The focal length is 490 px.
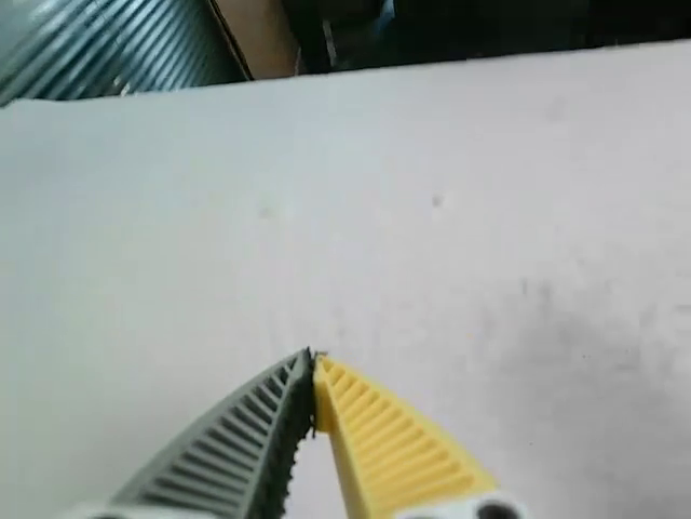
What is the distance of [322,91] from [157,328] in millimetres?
293

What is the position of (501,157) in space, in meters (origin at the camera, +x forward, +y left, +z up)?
(0.373, -0.117, 0.081)

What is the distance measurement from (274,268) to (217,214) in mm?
94

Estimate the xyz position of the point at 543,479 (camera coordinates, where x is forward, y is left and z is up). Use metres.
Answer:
(0.228, -0.091, -0.101)

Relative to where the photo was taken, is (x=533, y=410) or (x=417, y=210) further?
(x=417, y=210)

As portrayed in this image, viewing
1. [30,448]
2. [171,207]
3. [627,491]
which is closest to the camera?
[627,491]

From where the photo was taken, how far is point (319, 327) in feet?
1.032

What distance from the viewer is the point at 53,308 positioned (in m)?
0.395

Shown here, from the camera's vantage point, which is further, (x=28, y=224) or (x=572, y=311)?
(x=28, y=224)

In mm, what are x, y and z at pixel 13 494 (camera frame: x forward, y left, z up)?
(304, 210, -145)

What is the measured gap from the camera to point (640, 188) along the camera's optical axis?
12.70 inches

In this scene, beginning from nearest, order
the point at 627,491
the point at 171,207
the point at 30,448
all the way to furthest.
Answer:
1. the point at 627,491
2. the point at 30,448
3. the point at 171,207

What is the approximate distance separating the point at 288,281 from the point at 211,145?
221 mm

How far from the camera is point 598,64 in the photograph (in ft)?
1.386

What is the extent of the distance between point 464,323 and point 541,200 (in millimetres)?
112

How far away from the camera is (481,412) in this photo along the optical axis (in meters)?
0.253

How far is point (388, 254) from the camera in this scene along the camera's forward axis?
13.18 inches

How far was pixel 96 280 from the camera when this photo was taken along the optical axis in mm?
405

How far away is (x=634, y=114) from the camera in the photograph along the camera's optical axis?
0.371 m

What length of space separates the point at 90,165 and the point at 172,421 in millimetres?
347

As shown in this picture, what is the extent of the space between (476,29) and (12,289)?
673 mm

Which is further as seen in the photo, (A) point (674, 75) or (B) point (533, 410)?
(A) point (674, 75)

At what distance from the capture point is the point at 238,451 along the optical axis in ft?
0.303
